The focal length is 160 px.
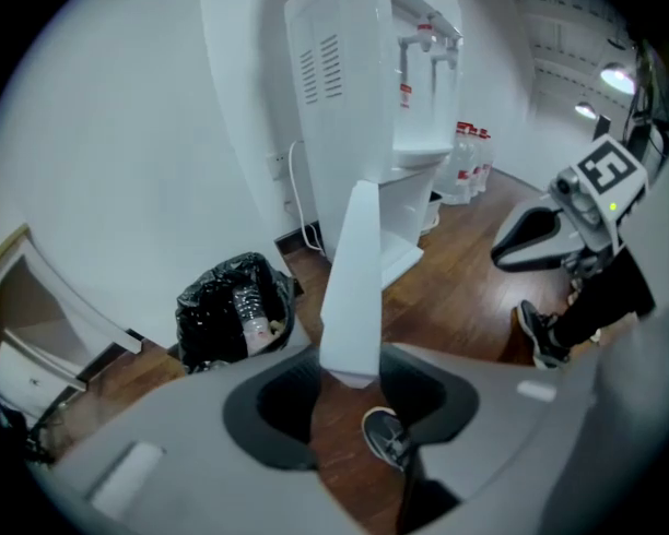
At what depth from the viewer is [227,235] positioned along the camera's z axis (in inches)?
13.06

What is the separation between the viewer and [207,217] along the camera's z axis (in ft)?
0.928

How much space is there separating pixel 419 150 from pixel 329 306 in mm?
292

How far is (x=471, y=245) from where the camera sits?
2.180 ft

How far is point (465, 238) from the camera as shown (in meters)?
0.696

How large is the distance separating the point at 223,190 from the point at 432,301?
66.5 centimetres

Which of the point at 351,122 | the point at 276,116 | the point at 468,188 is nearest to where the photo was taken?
the point at 351,122

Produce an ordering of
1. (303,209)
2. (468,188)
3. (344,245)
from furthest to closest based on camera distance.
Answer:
(468,188) → (303,209) → (344,245)

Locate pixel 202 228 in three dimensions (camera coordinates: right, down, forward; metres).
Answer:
(-0.279, -0.081, 0.289)

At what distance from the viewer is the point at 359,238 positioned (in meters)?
0.156

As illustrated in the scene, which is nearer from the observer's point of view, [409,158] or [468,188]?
[409,158]

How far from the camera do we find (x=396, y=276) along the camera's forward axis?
557mm

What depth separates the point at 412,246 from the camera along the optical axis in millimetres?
606

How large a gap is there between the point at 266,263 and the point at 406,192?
452 millimetres

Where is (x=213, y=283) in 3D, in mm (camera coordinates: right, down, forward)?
(-254, 34, 301)

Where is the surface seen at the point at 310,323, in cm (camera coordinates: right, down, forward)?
(-7.5, 18.1, 50.9)

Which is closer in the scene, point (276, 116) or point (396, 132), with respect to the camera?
point (396, 132)

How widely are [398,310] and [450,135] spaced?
1.720ft

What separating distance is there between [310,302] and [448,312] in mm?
472

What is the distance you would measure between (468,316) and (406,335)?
9.57 inches

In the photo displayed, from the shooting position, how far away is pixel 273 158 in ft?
1.561

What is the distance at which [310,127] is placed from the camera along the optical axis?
0.311m

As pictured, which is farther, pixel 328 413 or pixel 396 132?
pixel 328 413
